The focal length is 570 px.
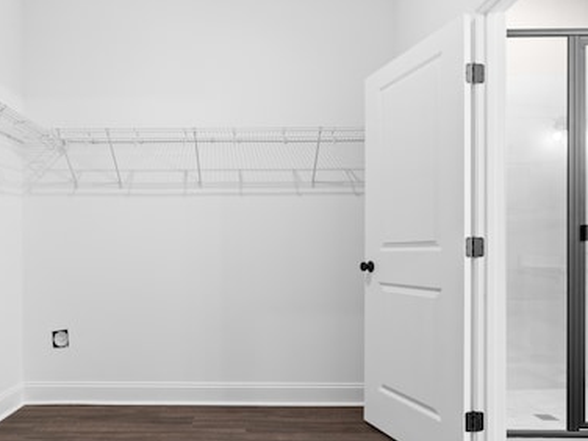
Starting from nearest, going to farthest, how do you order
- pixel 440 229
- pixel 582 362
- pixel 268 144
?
pixel 440 229, pixel 582 362, pixel 268 144

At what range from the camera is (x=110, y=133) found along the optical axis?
3657 millimetres

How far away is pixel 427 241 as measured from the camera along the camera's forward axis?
9.08ft

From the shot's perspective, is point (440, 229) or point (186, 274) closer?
point (440, 229)

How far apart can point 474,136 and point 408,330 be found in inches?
39.1

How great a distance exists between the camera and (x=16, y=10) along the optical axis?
3555 millimetres

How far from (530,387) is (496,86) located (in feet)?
5.67

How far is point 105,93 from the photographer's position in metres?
3.67

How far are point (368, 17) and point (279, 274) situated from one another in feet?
5.81

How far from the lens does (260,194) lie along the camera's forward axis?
12.2 feet

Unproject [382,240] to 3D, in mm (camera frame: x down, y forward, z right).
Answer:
(111, 3146, 475)

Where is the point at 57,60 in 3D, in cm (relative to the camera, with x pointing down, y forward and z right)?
(-106, 367, -156)

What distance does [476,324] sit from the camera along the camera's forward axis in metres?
2.50

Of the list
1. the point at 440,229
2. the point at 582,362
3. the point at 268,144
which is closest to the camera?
the point at 440,229

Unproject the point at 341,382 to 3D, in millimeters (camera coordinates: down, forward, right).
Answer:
(1056, 3671, 305)

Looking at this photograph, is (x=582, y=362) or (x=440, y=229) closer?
(x=440, y=229)

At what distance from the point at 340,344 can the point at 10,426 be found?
2060 mm

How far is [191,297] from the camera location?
3.64 meters

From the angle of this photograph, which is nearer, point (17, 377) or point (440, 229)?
point (440, 229)

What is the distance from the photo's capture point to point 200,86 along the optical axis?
3.72 metres

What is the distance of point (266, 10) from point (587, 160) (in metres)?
2.12

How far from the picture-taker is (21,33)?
11.9 ft

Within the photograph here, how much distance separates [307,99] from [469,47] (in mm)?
1377
